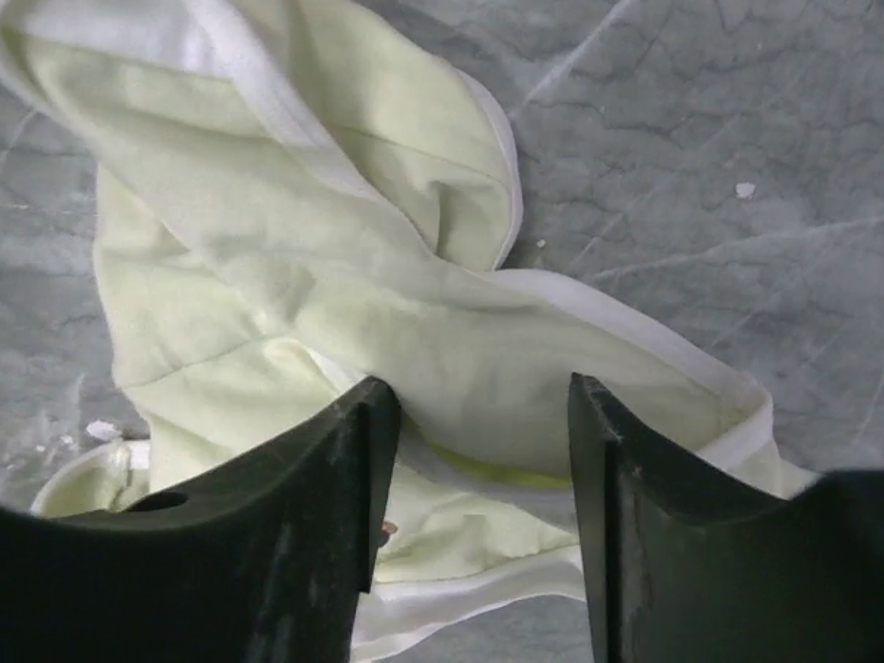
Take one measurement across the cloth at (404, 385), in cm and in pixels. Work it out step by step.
True span ≈ 15.5 cm
Endpoints: (348, 1), (440, 626)
Apparent span = sqrt((440 - 348)^2 + (626 - 1)^2) = 632 px
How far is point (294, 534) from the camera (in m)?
0.08
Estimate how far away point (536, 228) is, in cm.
14.8
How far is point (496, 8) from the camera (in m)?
0.13
